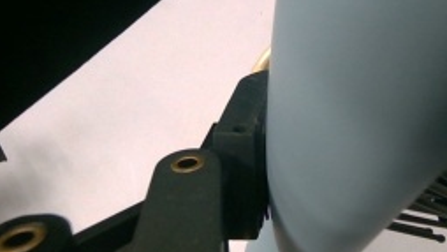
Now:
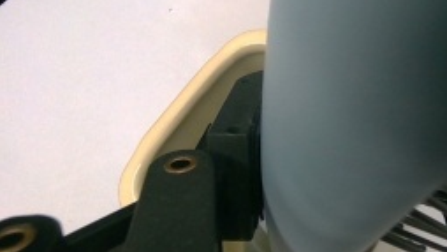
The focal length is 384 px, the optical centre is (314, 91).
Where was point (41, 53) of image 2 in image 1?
[174, 43]
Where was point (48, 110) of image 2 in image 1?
[180, 77]
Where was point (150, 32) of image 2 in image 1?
[247, 28]
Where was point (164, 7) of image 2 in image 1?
[257, 12]
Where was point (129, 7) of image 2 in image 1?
[232, 13]
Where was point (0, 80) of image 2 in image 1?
[148, 59]
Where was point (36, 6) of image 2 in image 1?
[169, 13]
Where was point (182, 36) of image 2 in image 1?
[269, 30]
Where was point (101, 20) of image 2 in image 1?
[213, 21]
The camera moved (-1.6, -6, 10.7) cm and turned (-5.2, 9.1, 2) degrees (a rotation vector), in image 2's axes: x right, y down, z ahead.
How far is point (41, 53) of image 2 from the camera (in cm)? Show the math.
Same point in image 1: (174, 43)
Lens distortion: small
Corrected for the turn = (174, 43) rotated by (5.2, -9.1, -2) degrees = (95, 8)
Parallax in x = 95 − 41 = 54 px
Pixels from centre = 95 − 314 = -219 px
Depth = (focal length × move right − pixels from centre × move ahead) ÷ parallax = (384 × (-1.6) − (-219) × 10.7) ÷ 54 = (-614.4 − (-2343.3)) ÷ 54 = 1728.9 ÷ 54 = 32.0 cm
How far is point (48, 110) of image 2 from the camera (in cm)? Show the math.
Same point in image 1: (180, 77)
Lens distortion: small
Corrected for the turn = (180, 77) rotated by (5.2, -9.1, -2) degrees = (105, 46)
Parallax in y = 46 − 110 = -64 px
Pixels from centre = 46 − 91 = -45 px
Depth = (focal length × move down − pixels from centre × move ahead) ÷ parallax = (384 × (-6) − (-45) × 10.7) ÷ (-64) = (-2304 − (-481.5)) ÷ (-64) = -1822.5 ÷ (-64) = 28.5 cm
